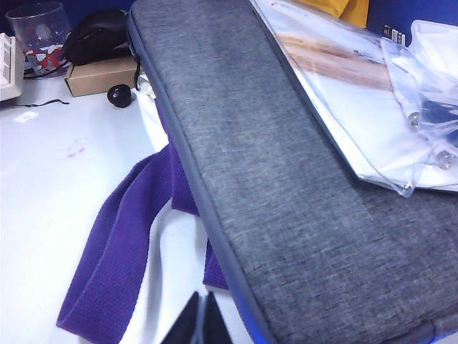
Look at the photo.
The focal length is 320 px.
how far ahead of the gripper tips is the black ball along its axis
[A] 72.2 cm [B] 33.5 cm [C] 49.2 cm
[B] 33.5 cm
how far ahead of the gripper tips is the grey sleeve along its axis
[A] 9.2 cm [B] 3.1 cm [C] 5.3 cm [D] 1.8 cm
[A] 9.2 cm
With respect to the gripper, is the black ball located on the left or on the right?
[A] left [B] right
[A] left
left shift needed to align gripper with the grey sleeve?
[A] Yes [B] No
[B] No
